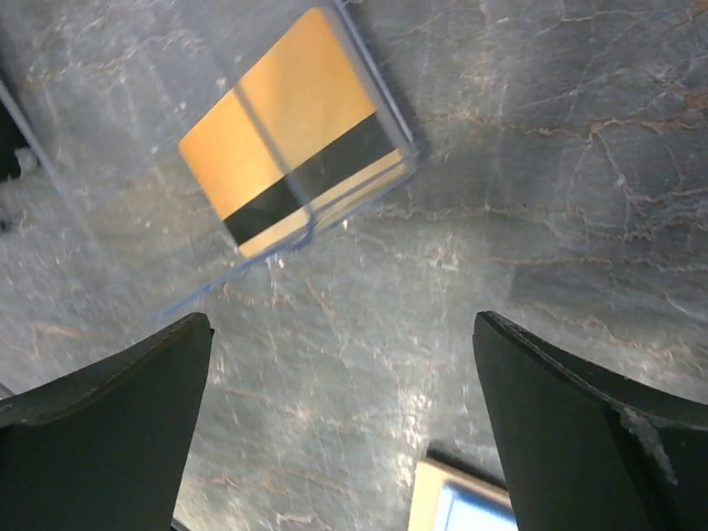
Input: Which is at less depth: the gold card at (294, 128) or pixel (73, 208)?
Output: The gold card at (294, 128).
